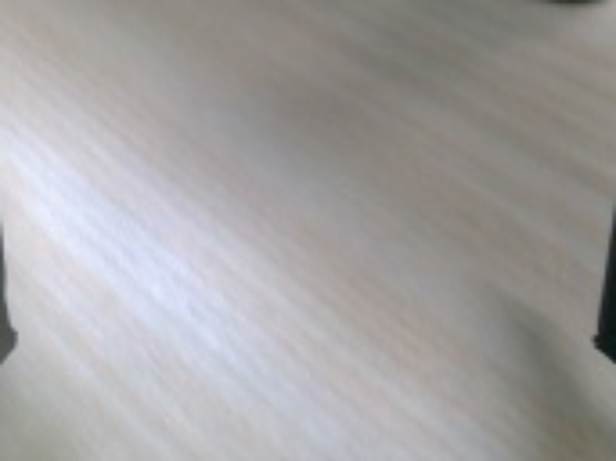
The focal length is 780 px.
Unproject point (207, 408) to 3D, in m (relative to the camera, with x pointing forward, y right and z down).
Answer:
(0.112, -0.015, 0.025)

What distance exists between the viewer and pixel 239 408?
0.113 m

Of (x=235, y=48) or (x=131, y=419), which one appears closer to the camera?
(x=131, y=419)

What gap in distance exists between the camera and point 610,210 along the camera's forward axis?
13.0cm

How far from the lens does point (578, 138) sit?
0.137 m

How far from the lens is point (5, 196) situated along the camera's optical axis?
5.03 inches

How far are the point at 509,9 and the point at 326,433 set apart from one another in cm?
8.8

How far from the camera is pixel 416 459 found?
11.1 centimetres

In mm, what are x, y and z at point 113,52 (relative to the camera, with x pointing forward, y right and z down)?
(143, -37, -34)

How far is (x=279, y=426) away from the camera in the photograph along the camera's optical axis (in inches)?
4.40

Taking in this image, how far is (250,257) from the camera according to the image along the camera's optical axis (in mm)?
124

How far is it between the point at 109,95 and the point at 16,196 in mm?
25

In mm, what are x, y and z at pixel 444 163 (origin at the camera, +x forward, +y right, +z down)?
(133, 23, -11)

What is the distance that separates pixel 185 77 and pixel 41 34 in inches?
1.22

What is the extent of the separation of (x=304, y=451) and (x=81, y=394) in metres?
0.033

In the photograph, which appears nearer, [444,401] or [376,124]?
[444,401]

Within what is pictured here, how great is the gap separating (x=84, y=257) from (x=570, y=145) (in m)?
0.083

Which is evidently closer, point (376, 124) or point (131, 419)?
point (131, 419)

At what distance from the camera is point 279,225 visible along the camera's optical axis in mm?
127

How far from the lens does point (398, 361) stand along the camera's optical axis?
117 millimetres

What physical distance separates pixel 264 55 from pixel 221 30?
0.010 meters
